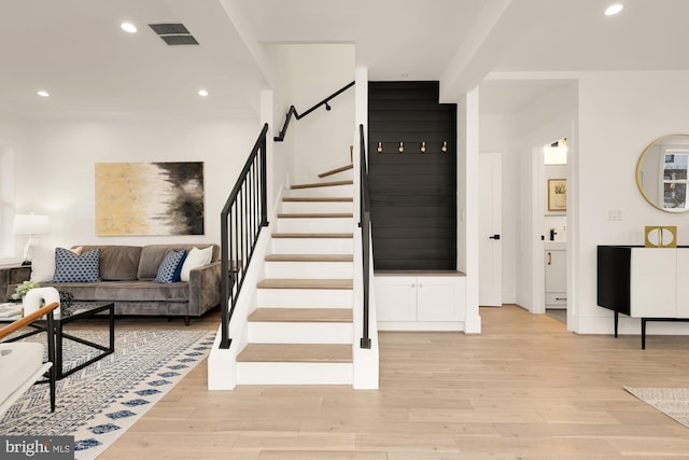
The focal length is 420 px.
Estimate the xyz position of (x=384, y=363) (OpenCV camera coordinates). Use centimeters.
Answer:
(33, 109, 345)

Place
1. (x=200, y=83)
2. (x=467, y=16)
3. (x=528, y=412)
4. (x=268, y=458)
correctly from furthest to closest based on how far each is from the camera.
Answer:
1. (x=200, y=83)
2. (x=467, y=16)
3. (x=528, y=412)
4. (x=268, y=458)

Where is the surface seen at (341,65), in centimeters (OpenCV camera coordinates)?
(-4, -244, 625)

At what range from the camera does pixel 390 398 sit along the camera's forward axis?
273cm

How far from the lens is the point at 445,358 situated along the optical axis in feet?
11.8

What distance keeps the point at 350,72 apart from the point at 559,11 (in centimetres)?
353

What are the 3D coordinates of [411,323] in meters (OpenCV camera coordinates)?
(0.72, 1.00, 4.49)

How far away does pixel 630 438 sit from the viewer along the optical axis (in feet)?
7.30

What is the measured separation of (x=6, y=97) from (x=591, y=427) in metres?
7.35

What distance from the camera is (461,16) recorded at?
10.6 ft

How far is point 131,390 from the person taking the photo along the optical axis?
9.48 ft

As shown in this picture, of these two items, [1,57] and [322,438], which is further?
[1,57]

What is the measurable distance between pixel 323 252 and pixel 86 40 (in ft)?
9.78

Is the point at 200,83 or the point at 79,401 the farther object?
the point at 200,83

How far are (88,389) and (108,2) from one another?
2.85 m

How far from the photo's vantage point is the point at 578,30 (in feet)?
11.6

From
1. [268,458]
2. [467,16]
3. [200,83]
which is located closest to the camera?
[268,458]

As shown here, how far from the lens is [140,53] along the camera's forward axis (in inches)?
167

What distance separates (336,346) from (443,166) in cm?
264

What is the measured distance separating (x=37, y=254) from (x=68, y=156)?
1.78m

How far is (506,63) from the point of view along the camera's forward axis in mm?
4250

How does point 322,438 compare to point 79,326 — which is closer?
point 322,438

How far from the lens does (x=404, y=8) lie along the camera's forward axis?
313cm
